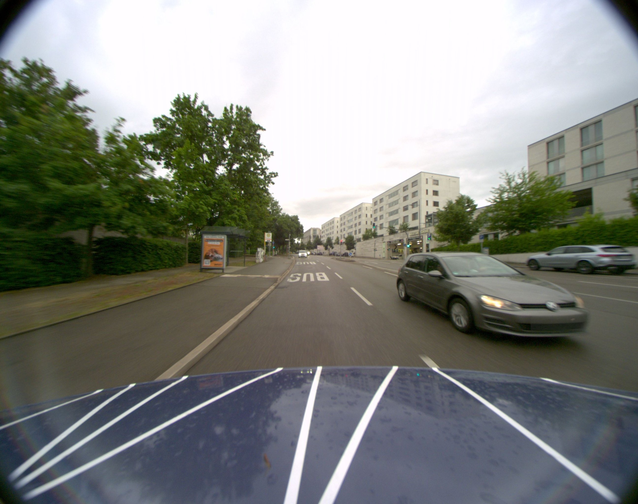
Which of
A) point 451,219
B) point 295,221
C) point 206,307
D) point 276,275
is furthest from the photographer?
point 295,221

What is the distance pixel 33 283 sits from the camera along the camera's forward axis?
7.08 meters

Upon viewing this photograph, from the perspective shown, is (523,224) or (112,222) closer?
(112,222)

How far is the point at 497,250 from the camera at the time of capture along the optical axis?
2711 cm

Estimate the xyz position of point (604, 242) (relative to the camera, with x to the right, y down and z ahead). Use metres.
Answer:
(21.27, -0.91, 16.74)

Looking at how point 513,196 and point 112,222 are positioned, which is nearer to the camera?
point 112,222

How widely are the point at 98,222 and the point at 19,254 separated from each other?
2.02 meters

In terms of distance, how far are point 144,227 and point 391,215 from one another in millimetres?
69056

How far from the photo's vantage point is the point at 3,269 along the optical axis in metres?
6.36

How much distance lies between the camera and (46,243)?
7.40 meters

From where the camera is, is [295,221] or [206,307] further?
[295,221]

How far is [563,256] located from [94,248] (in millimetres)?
25249

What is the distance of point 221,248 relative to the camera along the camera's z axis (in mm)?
13419

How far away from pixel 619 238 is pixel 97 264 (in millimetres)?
32132

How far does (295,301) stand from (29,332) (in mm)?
5802

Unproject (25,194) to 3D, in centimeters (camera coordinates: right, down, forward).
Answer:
(-897, -182, 681)

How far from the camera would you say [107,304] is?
635 cm

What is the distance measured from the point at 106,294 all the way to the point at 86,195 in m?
3.19

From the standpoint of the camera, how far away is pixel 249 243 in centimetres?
3276

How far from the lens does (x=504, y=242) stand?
25.8 meters

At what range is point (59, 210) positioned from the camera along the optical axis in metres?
7.84

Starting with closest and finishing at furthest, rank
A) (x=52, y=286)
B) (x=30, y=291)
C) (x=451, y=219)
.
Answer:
(x=30, y=291)
(x=52, y=286)
(x=451, y=219)

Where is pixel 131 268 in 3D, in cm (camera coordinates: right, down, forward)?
(-933, 70, 1106)
